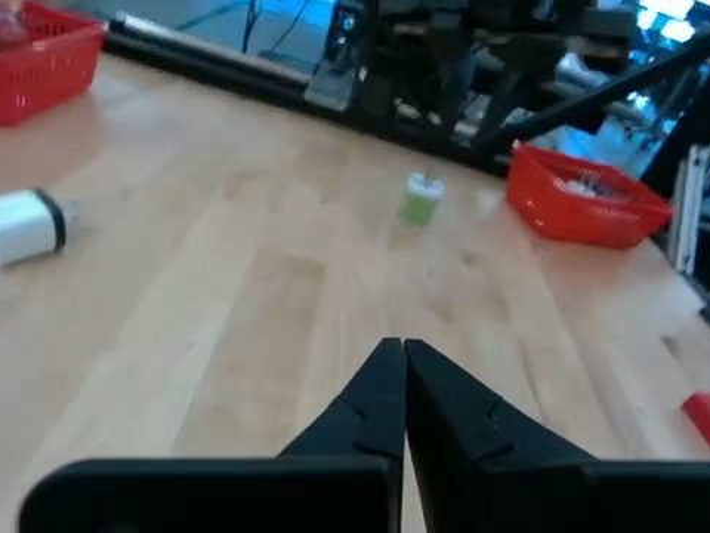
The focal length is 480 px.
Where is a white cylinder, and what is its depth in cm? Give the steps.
Position in the image: (19, 227)
Edge pixels: (17, 191), (33, 257)
Size in pixels = sqrt((33 - 17)^2 + (257 - 191)^2) = 68 px
True size ≈ 3.5 cm
Distance = focal length * true size / size in pixels = 480 * 3.5 / 68 = 24.7 cm
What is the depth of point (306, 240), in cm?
35.1
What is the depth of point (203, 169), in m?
0.390
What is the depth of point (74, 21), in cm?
42.7
